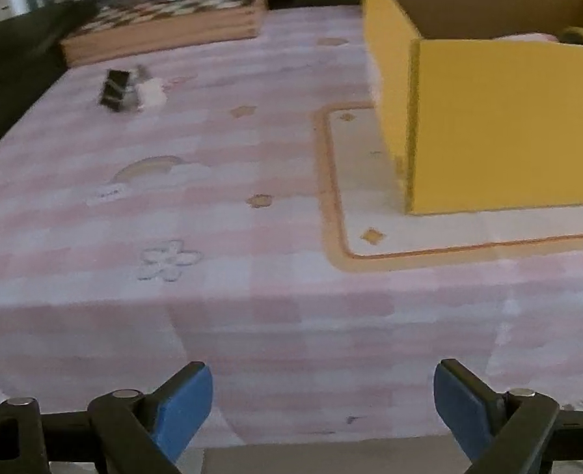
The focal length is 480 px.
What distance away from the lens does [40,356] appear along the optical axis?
31.8 cm

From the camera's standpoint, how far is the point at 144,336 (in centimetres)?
29.4

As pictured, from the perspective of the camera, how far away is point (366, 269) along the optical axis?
0.275m

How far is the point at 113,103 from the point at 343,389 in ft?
1.190

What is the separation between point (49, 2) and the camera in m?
0.836

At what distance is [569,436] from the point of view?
0.072 metres

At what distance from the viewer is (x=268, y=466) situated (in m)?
0.877

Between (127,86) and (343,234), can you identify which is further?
(127,86)

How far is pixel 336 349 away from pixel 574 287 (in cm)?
15.2

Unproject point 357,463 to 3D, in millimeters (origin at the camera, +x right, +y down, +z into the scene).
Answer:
(123, 437, 864)

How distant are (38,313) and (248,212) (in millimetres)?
158

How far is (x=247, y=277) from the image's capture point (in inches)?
11.10

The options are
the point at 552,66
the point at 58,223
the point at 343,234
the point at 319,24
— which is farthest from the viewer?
the point at 319,24

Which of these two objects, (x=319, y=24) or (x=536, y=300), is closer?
(x=536, y=300)

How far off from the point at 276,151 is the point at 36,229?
0.200 meters

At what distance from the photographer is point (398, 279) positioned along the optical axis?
26.8 centimetres

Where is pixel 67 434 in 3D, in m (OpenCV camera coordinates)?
(-0.043, 0.037, 0.079)

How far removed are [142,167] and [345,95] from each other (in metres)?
0.198

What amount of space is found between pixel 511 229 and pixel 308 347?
148 millimetres

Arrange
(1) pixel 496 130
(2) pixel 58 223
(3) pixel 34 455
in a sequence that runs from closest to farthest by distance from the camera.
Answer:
(3) pixel 34 455 < (1) pixel 496 130 < (2) pixel 58 223

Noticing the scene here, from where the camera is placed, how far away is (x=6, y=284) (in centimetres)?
29.9

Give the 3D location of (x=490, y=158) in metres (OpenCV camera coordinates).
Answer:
(0.118, -0.048, 0.272)

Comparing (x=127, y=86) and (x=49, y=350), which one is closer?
(x=49, y=350)
